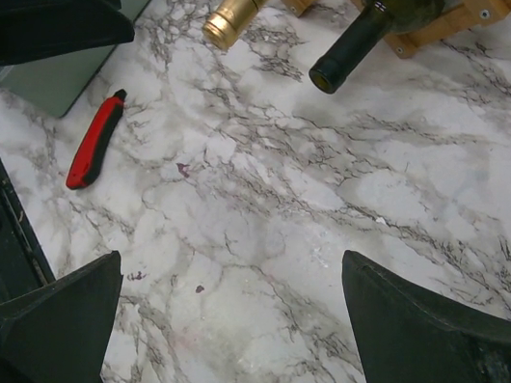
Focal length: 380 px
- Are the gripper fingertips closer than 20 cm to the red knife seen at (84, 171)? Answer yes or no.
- no
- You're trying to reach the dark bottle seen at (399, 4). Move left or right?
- right
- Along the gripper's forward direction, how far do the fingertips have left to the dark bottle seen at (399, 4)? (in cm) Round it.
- 25 cm
